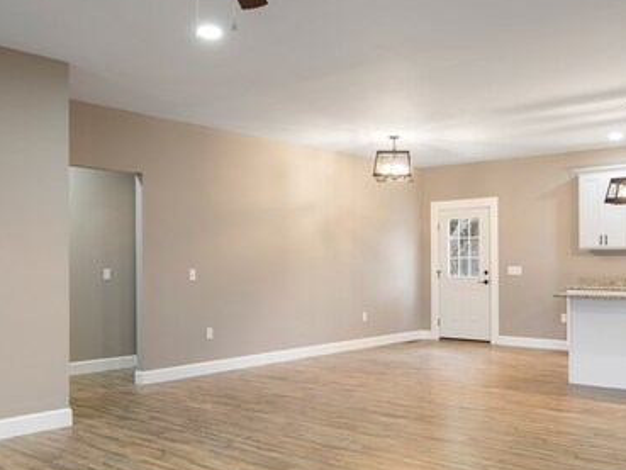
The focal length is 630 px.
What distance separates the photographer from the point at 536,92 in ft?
18.1

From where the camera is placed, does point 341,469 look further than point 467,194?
No

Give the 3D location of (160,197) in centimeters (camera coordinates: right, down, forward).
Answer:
(-155, -38, 668)

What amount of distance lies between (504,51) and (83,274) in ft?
16.7

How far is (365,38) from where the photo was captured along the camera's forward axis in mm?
4363

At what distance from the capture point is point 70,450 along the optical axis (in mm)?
4268

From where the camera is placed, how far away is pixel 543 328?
8490mm

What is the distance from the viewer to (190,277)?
6.90 meters

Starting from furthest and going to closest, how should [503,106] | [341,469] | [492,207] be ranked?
[492,207]
[503,106]
[341,469]

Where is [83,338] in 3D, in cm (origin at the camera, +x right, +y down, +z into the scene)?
(-252, 115, 726)

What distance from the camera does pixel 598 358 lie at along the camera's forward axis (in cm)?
576

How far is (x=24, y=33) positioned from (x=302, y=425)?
3335mm

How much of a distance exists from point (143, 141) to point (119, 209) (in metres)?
1.25

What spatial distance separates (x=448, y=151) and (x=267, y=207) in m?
2.66

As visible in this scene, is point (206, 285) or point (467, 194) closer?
point (206, 285)

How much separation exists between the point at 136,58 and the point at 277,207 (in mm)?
3180

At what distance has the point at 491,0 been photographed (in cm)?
369

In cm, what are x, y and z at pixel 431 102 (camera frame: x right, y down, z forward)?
(114, -126, 596)

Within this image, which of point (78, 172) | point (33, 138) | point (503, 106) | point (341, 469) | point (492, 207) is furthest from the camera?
point (492, 207)

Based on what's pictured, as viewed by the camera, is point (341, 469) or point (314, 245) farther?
point (314, 245)

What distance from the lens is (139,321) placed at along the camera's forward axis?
649 centimetres

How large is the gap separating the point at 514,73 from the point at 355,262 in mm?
4309

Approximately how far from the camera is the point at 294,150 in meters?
8.09
